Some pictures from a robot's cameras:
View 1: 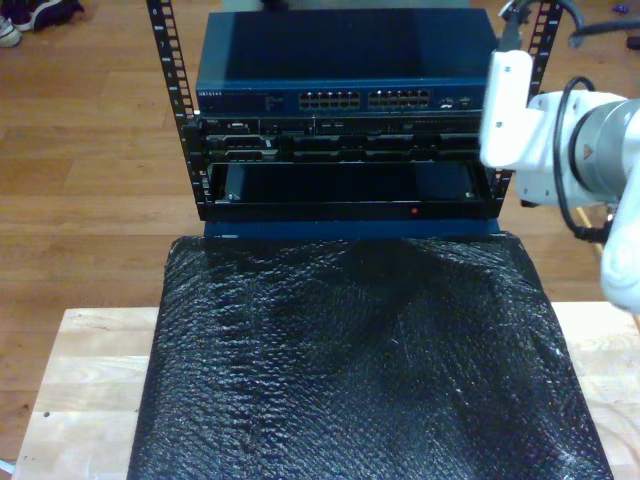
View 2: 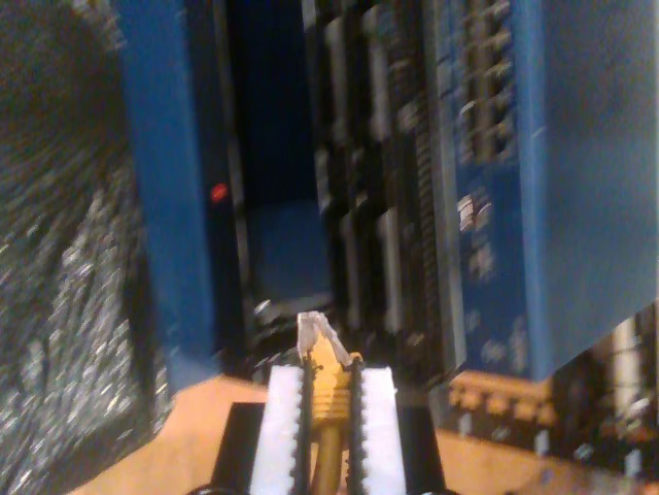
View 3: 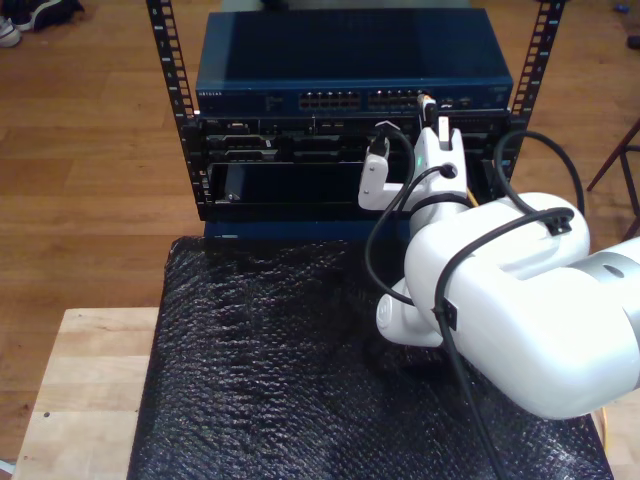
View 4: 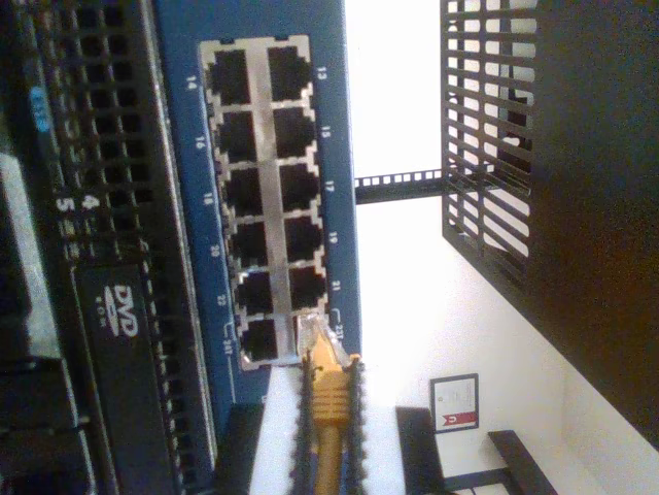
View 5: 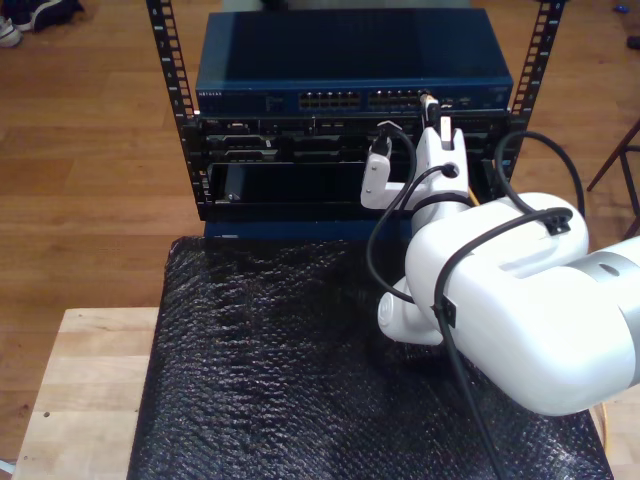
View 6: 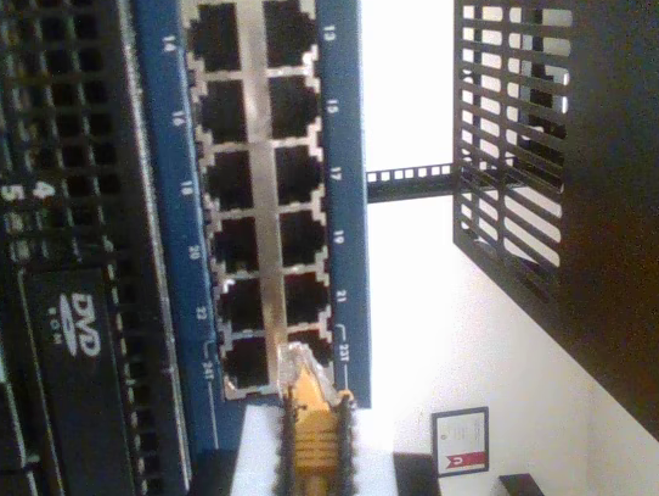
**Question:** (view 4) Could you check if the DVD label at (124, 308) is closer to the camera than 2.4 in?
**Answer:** nope

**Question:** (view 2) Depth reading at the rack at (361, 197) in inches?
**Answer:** Looking through the camera, the rack at (361, 197) is about 14.4 in away.

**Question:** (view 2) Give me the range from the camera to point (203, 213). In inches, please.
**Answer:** The camera depth at point (203, 213) is 19.0 in.

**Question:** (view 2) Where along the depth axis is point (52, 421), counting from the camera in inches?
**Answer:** The z-distance from the camera to point (52, 421) is 14.6 in.

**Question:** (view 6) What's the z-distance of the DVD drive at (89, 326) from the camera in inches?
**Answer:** The DVD drive at (89, 326) is at a depth of 5.8 in.

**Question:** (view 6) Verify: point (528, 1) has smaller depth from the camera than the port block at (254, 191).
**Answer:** nope

